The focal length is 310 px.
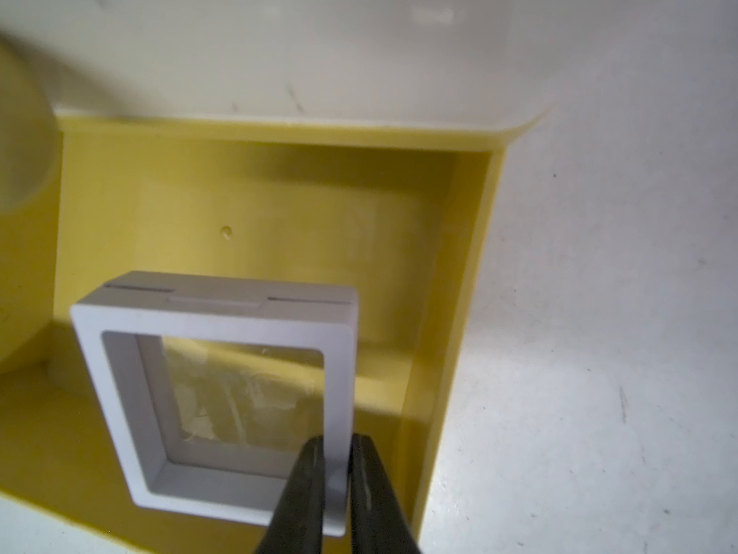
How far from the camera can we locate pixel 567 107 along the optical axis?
0.132m

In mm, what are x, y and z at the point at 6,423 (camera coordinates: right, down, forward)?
(-165, 62, 125)

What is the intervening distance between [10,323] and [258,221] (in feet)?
0.426

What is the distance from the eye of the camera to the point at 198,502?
0.298 feet

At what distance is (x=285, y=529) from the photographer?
0.060m

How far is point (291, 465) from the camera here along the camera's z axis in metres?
0.098

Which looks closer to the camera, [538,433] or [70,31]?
[70,31]

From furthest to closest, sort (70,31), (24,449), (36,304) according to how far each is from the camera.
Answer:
(36,304) → (24,449) → (70,31)

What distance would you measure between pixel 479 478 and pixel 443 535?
3.1cm

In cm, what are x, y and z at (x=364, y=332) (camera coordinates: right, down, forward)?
(-0.3, 2.3, 14.1)

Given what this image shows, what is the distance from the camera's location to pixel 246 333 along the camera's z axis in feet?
0.227

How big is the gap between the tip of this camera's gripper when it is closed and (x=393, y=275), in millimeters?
70

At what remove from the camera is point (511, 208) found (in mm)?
135

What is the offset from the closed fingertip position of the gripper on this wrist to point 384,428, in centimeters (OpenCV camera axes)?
(1.6, 1.4, 4.8)

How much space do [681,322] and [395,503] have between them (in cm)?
13.6

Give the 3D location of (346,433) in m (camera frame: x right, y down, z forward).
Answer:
(-0.006, 0.038, 0.079)

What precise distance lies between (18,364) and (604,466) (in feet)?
0.905

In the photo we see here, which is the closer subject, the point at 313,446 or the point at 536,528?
the point at 313,446

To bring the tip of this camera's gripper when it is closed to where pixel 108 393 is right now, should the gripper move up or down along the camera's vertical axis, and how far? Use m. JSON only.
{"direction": "up", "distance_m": 0.022}

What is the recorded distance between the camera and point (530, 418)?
14.0cm

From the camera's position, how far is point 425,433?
0.299ft

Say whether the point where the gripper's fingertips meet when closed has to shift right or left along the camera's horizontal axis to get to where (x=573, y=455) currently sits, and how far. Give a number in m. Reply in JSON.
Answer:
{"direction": "right", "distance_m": 0.094}

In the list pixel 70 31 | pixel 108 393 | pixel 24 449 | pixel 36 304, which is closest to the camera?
pixel 70 31

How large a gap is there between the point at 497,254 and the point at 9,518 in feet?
0.984

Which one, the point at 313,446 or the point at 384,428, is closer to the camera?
the point at 313,446

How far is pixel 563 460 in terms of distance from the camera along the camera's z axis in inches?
5.50

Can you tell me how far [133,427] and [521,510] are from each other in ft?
0.511
